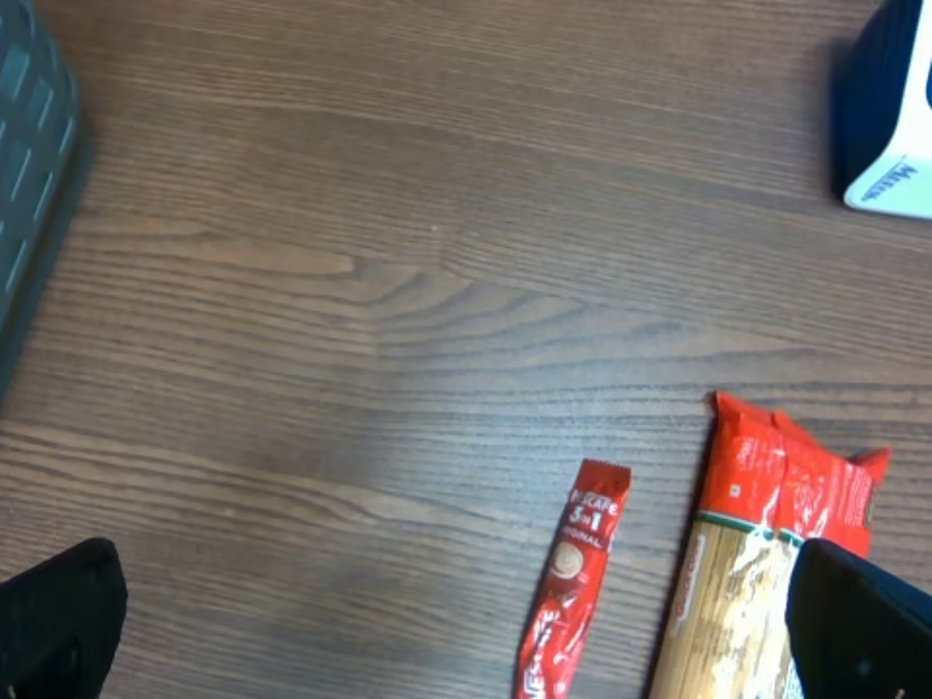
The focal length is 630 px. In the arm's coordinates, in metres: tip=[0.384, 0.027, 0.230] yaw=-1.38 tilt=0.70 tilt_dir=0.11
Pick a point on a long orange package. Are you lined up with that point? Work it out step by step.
Long orange package: at (550, 651)
Where the gripper would land, going straight down: (414, 528)
Error right in the image ≈ 0.067 m
Error up in the image ≈ -0.057 m
Image right, in the arm's axes = (cos(yaw), sin(yaw)) = (cos(-1.38), sin(-1.38)) = (0.190, -0.982)
Image up, in the arm's axes = (-sin(yaw), cos(yaw)) = (0.982, 0.190)
Move = error right · image right + error up · image up = 0.067 · (0.190, -0.982) + (-0.057) · (0.982, 0.190) = (-0.043, -0.077) m
New position = tip + move = (0.384, 0.027) + (-0.043, -0.077) = (0.341, -0.050) m
Length of the move = √((-0.043)² + (-0.077)²) = 0.088 m
Lined up (within 0.02 m)? 0.088 ≥ 0.02, so no
